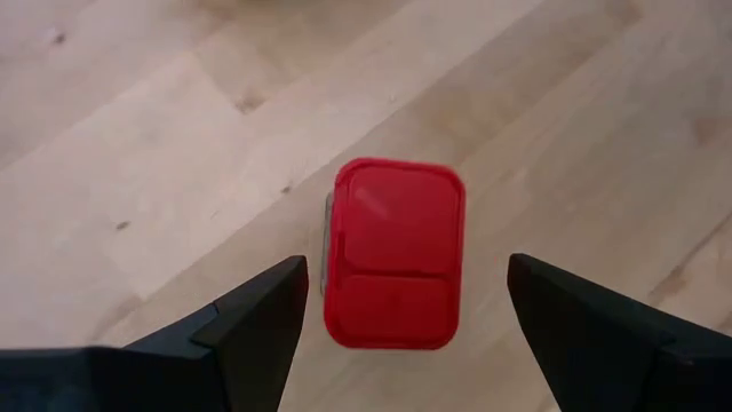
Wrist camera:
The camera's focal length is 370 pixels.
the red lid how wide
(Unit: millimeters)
Roughly 47 millimetres.

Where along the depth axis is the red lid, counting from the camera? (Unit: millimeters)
Roughly 126 millimetres.

